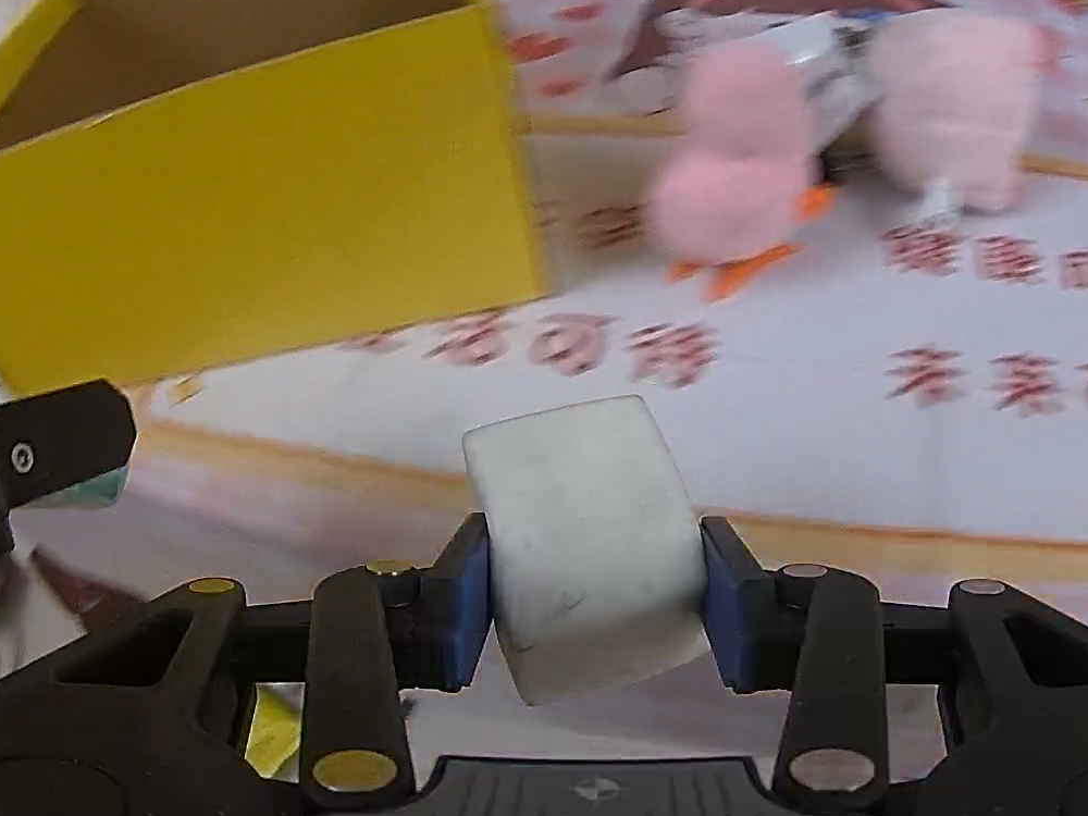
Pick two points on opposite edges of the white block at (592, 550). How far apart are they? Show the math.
True size ≈ 5.1 cm
Edge pixels: (565, 407), (618, 683)
Apparent size = √((618 - 565)² + (683 - 407)²) = 281 px
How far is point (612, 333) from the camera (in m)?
0.286
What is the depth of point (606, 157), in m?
0.356
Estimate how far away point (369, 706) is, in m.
0.066
